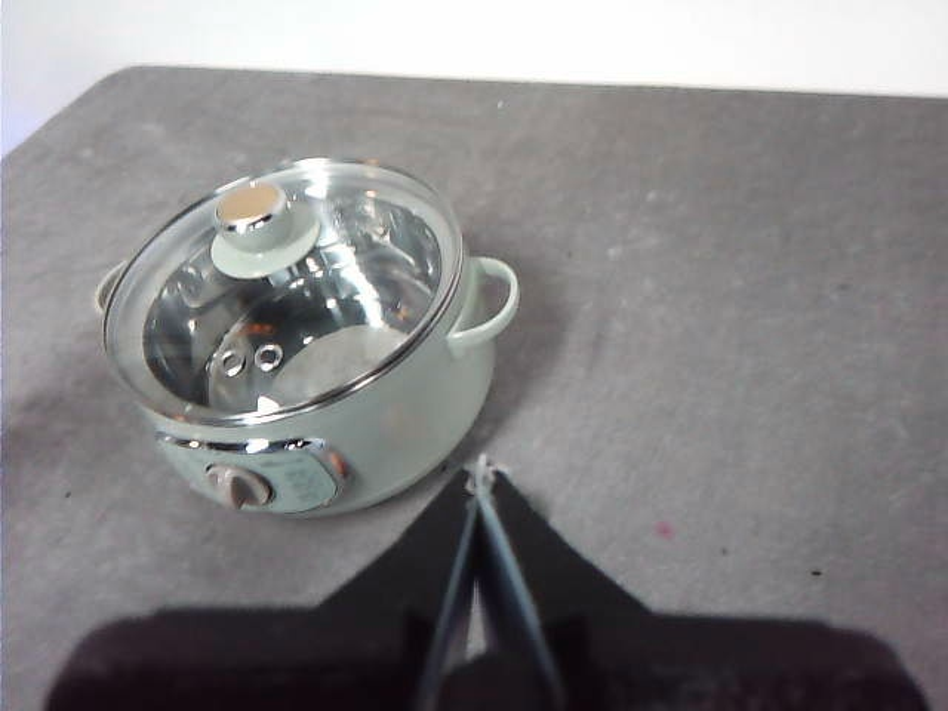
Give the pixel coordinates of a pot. 402,422
